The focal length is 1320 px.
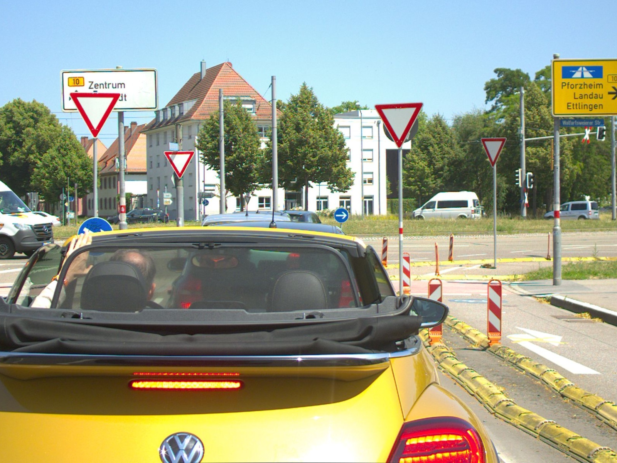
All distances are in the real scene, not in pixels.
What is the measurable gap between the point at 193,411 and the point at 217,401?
70mm

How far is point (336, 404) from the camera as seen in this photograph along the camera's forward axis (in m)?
3.50

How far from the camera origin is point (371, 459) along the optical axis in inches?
134

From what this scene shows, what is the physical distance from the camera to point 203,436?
11.1 ft

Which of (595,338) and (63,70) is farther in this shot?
(63,70)

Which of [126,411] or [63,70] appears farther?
[63,70]

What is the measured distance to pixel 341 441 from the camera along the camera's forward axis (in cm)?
340

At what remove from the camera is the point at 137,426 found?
3.41 m

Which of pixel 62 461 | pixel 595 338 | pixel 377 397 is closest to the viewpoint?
pixel 62 461

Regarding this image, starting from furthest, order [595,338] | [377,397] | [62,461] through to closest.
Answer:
1. [595,338]
2. [377,397]
3. [62,461]

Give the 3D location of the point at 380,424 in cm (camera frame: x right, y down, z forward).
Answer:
(19, 50, 348)

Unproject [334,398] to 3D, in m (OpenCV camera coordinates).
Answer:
(0.07, 0.44, 3.50)

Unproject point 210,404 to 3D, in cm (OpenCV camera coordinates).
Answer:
(-26, 46, 352)

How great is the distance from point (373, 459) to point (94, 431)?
72 centimetres

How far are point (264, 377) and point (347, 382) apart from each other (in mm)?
240

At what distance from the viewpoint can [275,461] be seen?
337cm

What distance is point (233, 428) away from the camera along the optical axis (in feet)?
11.2

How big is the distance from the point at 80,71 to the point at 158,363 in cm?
2242

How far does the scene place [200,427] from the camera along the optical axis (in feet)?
11.2

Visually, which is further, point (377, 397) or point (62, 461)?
point (377, 397)

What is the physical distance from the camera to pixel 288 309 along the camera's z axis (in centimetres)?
460

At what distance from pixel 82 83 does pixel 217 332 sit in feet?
72.4

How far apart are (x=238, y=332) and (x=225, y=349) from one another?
14cm
